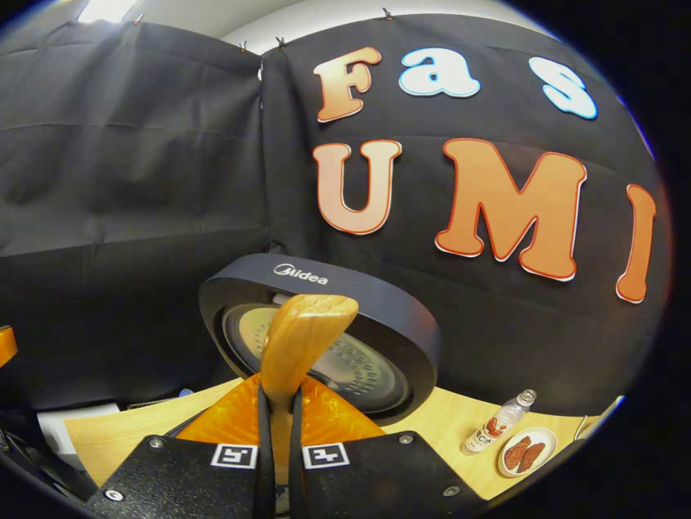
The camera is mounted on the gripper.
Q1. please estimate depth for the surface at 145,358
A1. 67.4 centimeters

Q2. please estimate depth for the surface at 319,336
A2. 9.6 centimeters

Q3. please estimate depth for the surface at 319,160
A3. 86.9 centimeters

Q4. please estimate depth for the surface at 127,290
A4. 56.0 centimeters

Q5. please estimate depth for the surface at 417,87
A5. 59.3 centimeters

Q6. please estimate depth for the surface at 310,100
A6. 83.9 centimeters

